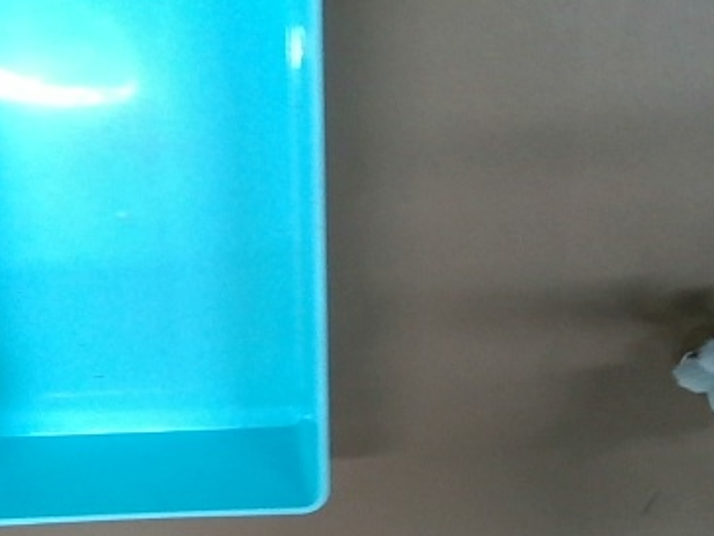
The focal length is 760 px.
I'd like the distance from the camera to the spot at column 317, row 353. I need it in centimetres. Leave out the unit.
40.5
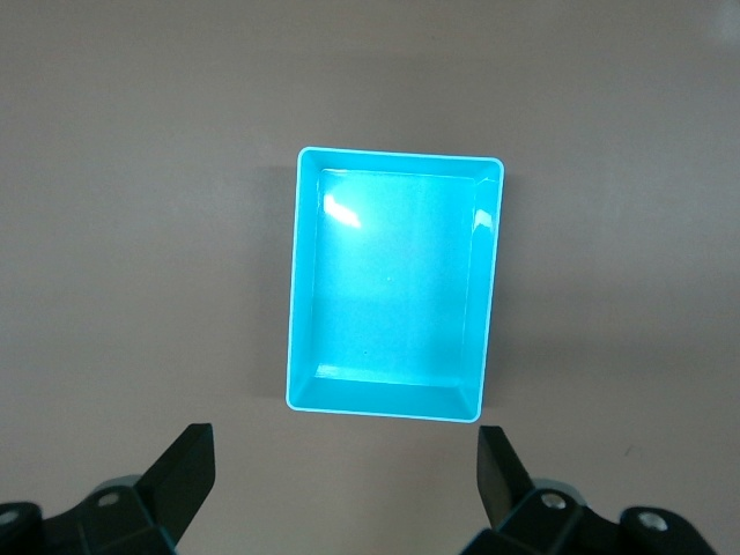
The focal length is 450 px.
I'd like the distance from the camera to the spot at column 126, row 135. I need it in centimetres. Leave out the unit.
62.0
